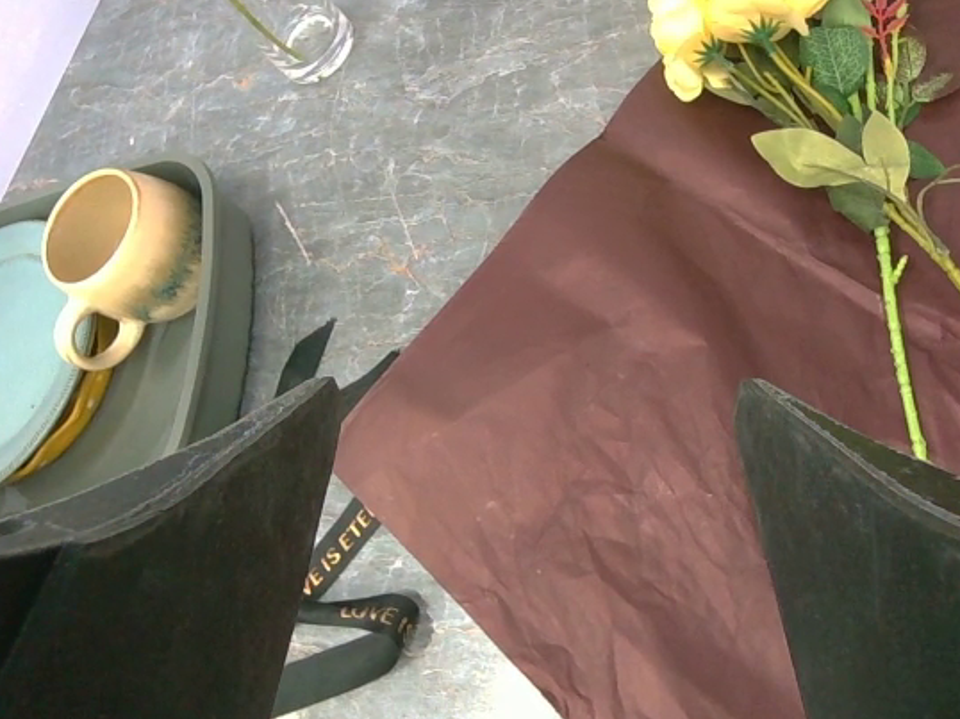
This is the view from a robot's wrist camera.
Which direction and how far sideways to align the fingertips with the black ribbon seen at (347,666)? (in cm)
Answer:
left 10.8
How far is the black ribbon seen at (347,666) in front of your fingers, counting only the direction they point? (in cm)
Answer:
1.4
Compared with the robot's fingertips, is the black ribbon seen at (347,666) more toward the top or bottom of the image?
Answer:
bottom
